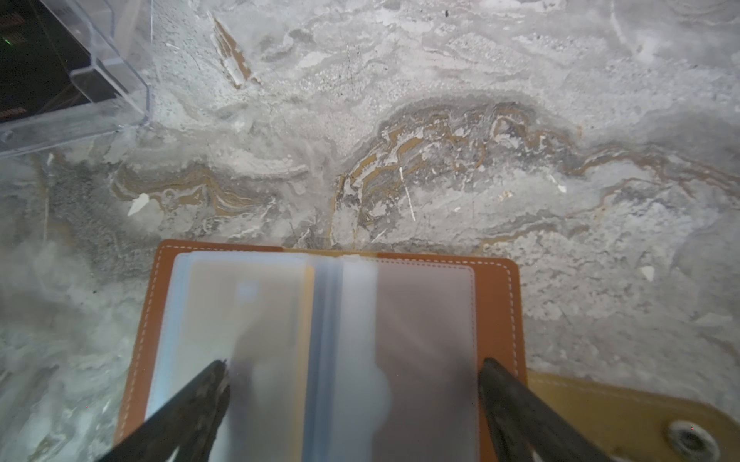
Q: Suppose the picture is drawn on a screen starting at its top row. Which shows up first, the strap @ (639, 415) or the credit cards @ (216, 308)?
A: the credit cards
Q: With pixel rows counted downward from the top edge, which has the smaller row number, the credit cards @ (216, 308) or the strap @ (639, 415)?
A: the credit cards
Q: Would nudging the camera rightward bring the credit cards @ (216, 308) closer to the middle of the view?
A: no
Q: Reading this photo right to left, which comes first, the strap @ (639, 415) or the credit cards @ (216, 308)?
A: the strap
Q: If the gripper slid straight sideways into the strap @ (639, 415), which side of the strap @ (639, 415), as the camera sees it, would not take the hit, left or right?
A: right
